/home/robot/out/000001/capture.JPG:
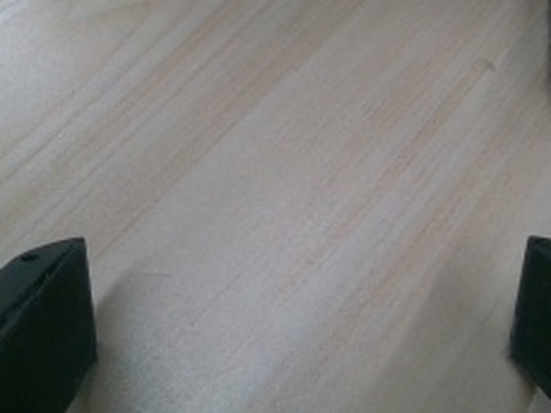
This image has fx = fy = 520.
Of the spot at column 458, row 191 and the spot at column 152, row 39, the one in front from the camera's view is the spot at column 458, row 191.
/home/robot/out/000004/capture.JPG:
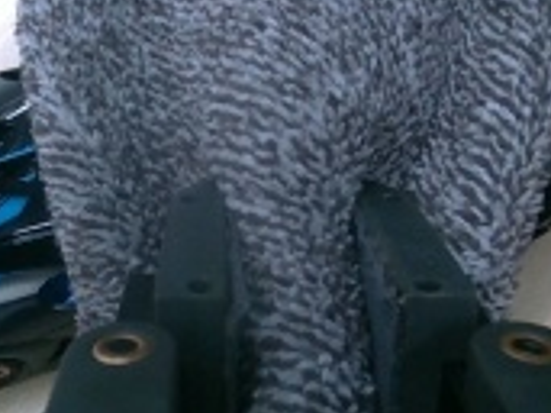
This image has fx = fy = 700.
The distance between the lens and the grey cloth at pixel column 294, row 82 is 3.7 in.
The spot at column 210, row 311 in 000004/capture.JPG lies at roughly 2.9 in from the camera.
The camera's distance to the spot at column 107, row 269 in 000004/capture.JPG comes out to 3.7 in.
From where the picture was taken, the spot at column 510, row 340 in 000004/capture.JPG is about 2.9 in away.
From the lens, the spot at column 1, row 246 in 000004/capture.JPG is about 5.3 in away.
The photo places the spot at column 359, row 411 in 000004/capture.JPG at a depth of 3.2 in.
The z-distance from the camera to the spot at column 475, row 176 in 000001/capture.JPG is 5.0 in.
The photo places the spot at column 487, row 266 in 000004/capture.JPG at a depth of 3.7 in.
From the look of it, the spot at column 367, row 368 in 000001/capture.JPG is 4.0 in from the camera.
